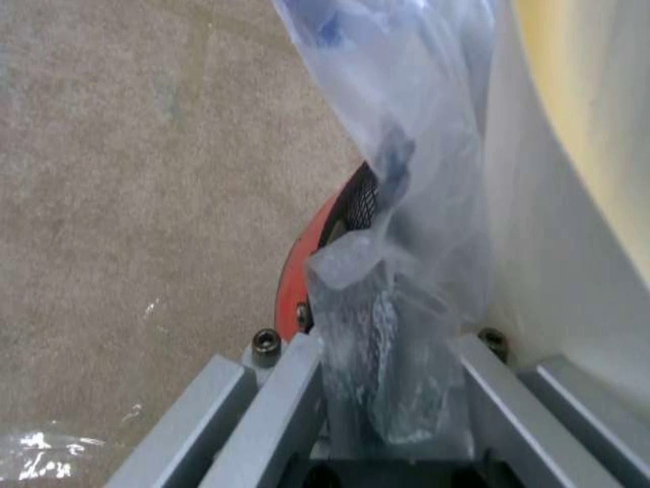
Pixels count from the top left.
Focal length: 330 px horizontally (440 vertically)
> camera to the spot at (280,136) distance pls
approximately 24.1 in
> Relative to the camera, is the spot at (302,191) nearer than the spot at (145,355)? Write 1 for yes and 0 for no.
0
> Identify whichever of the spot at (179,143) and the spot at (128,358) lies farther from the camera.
the spot at (179,143)
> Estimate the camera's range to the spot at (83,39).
approximately 22.2 in
